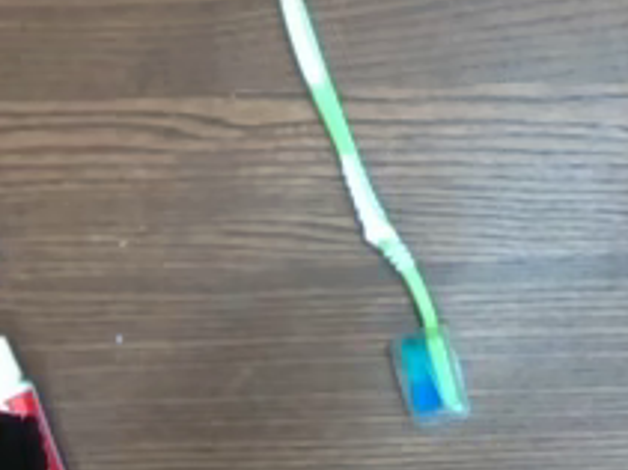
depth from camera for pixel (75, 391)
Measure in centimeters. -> 39.9 cm.
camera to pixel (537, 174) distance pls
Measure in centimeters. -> 38.9 cm.
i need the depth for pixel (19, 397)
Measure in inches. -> 15.2 in.
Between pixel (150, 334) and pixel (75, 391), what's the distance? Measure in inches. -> 1.3 in.
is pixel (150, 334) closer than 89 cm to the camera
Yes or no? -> Yes.
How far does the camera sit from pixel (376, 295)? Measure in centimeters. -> 39.1 cm.
